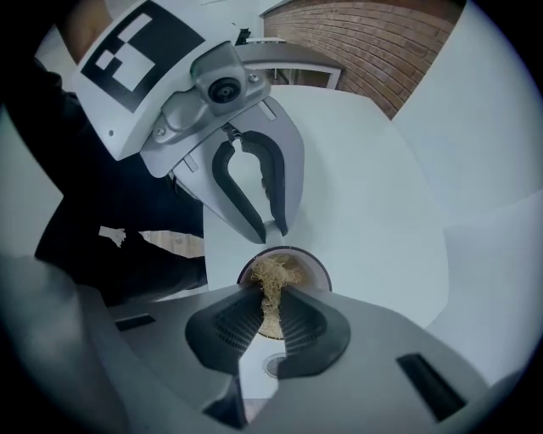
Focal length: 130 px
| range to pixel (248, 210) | 12.1 centimeters |
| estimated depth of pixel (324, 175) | 22.5 centimeters |
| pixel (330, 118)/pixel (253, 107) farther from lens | pixel (330, 118) |
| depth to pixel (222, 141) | 9.6 centimeters |
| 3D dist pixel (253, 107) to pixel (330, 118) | 29.9 centimeters |
